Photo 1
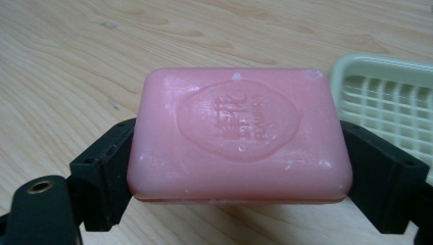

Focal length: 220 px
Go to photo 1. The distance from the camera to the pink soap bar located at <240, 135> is seventy-three millimetres.
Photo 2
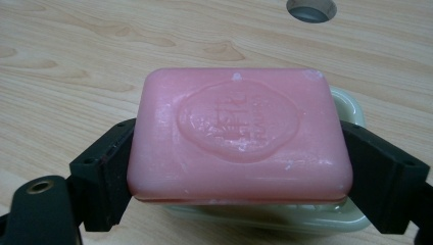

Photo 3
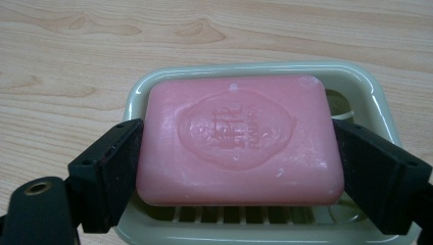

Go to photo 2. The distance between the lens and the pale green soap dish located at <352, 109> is one hundred thirty-two millimetres.
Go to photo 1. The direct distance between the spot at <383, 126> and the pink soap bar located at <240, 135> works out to one hundred nineteen millimetres.
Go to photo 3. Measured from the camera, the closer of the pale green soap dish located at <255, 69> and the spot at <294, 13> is the pale green soap dish located at <255, 69>.
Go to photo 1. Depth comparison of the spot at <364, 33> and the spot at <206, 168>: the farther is the spot at <364, 33>.
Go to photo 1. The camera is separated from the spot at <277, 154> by seventy millimetres.
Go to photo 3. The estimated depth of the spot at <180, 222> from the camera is eighty-nine millimetres.
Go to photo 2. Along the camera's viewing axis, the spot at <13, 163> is one hundred sixty-one millimetres out.
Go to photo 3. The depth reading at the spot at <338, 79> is one hundred nine millimetres.
